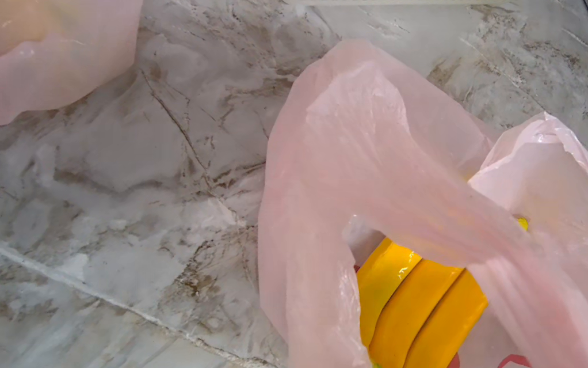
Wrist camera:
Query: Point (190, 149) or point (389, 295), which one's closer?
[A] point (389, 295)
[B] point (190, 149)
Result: A
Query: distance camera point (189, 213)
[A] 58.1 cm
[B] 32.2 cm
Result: B
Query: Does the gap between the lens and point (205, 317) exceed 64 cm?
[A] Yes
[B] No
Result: B
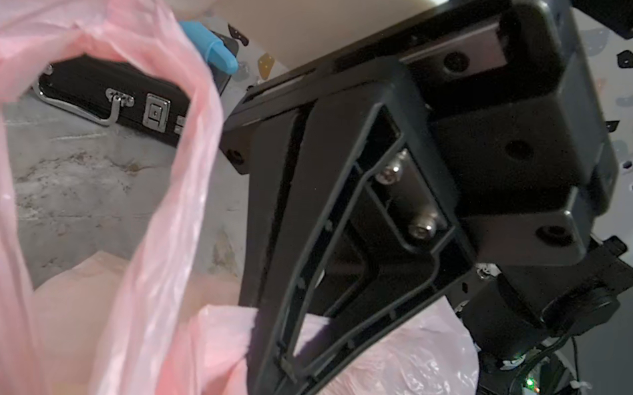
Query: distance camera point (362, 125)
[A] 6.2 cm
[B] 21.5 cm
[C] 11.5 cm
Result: C
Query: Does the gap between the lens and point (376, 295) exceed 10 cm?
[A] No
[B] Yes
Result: B
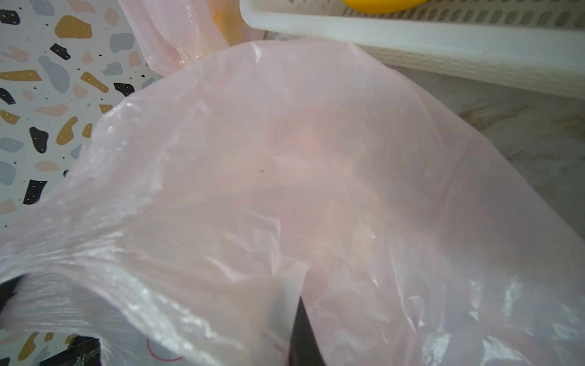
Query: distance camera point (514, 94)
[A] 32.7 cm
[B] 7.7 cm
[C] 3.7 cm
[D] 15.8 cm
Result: D
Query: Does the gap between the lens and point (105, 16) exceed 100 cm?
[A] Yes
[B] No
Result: B
